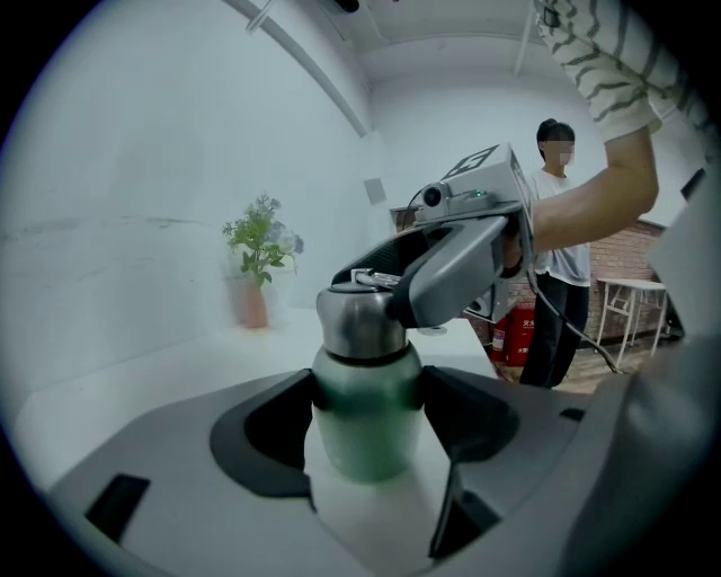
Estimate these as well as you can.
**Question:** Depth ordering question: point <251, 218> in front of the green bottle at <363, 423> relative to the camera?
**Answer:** no

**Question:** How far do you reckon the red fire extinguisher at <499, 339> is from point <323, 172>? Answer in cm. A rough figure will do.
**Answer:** 185 cm

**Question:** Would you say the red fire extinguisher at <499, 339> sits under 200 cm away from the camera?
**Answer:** yes

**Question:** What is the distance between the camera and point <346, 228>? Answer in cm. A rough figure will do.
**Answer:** 105 cm

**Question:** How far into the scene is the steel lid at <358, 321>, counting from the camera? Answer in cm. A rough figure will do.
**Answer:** 8 cm

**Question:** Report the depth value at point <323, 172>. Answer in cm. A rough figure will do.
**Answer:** 80 cm

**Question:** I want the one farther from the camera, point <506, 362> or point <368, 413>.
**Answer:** point <506, 362>

